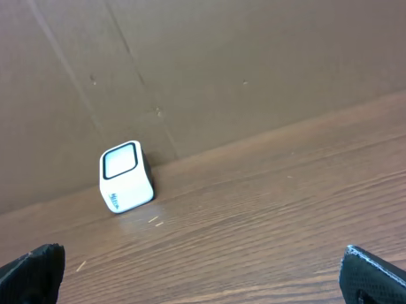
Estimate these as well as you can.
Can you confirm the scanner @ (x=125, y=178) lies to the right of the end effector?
nope
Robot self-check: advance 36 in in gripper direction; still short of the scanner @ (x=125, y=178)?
nope
